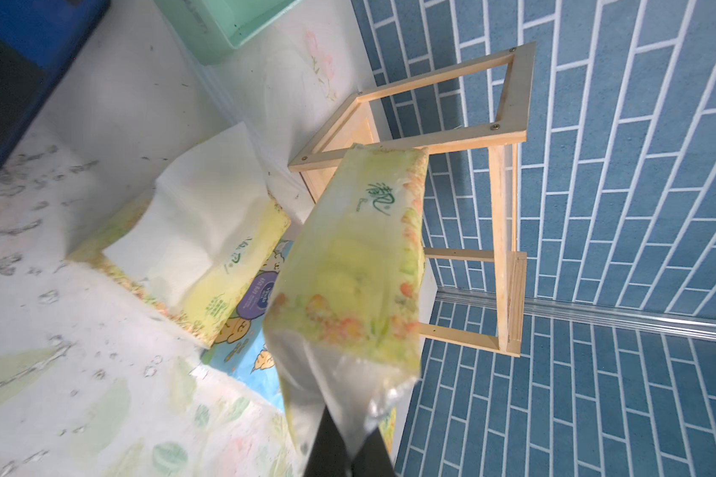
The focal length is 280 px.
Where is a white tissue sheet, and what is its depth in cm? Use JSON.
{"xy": [209, 200], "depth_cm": 20.2}
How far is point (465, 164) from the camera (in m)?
0.571
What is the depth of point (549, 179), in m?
0.528
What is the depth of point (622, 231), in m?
0.550
